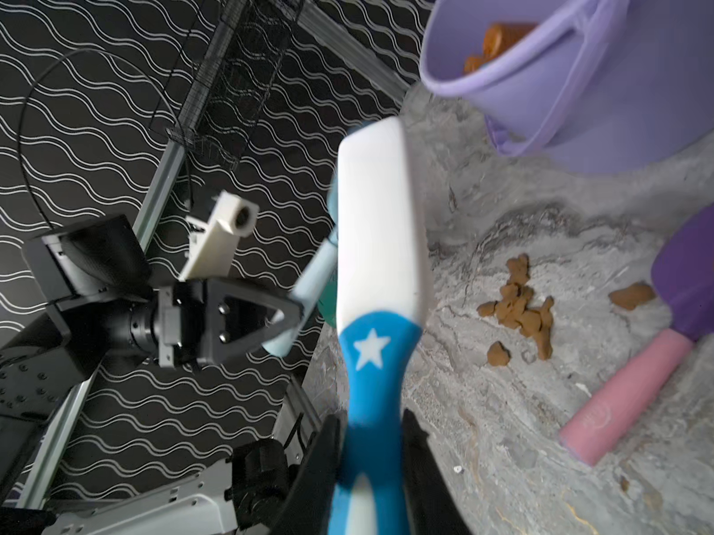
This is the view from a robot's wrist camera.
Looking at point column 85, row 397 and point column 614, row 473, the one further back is point column 85, row 397.
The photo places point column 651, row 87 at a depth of 18.0 centimetres.
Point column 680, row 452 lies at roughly 18.2 centimetres from the camera.
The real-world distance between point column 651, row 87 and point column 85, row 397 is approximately 84.0 centimetres.
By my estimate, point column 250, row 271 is 67.1 centimetres from the camera.
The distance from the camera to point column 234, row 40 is 59.0 centimetres.
